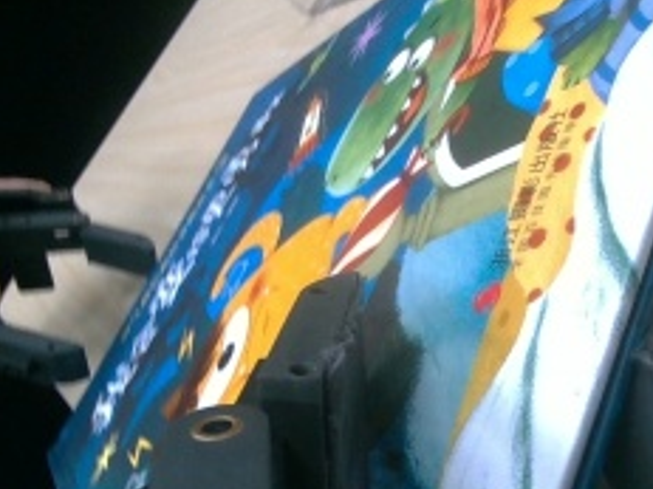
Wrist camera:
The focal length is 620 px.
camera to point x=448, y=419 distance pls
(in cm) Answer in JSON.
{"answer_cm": 8}
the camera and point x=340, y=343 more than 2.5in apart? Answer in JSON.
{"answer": true}
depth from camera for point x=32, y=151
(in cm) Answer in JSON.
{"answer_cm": 130}
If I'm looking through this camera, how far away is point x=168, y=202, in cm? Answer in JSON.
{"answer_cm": 40}
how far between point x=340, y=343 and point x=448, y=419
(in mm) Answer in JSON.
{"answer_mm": 19}
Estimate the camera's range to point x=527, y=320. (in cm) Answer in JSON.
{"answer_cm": 8}
